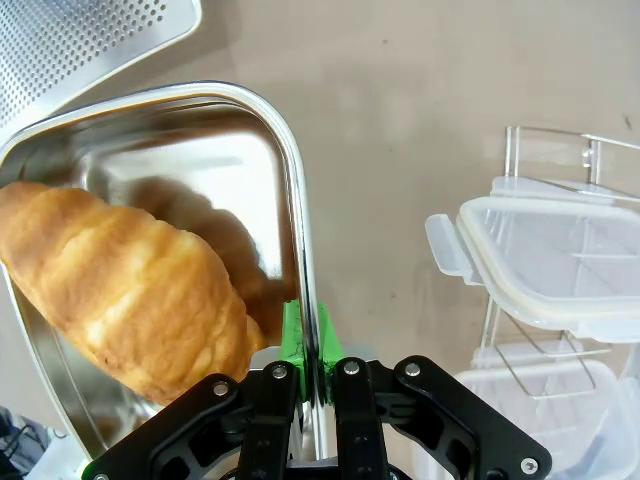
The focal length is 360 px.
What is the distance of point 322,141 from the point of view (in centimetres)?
27.9

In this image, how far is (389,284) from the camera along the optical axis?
301 mm

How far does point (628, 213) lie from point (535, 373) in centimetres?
18.2

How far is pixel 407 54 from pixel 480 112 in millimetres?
74

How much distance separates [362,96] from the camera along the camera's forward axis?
0.876ft

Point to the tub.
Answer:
[199, 110]

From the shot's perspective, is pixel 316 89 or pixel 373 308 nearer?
pixel 316 89

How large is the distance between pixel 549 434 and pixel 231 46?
516mm

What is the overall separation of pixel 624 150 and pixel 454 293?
219 mm

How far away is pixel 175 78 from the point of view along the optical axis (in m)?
0.28

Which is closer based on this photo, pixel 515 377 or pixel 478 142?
pixel 478 142

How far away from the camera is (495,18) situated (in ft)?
0.78

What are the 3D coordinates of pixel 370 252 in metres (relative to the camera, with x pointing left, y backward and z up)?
(-0.038, -0.296, -0.005)

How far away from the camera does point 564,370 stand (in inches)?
11.94

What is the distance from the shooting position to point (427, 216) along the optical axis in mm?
284

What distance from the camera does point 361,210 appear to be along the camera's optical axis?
0.29m

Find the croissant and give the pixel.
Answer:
[131,290]

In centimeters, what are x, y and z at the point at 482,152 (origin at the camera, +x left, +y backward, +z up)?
(-12.7, -26.7, 7.6)

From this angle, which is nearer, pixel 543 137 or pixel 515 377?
pixel 543 137
